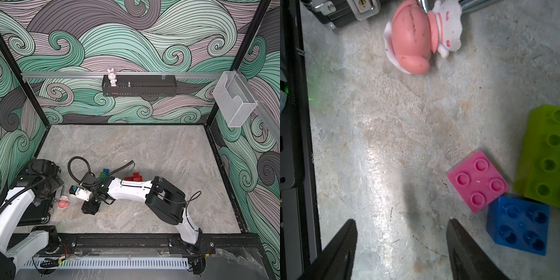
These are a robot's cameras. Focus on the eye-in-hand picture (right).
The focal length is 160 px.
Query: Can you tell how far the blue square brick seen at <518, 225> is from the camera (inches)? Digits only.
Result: 4.7
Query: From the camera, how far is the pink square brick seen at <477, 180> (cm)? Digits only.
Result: 12.1
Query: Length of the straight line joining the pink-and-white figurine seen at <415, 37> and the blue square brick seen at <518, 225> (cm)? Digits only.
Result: 14.6
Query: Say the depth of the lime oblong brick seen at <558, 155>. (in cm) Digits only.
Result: 12.0
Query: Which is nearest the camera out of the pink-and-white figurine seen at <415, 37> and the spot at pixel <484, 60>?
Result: pink-and-white figurine seen at <415, 37>
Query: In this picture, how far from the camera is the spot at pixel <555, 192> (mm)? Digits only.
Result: 118
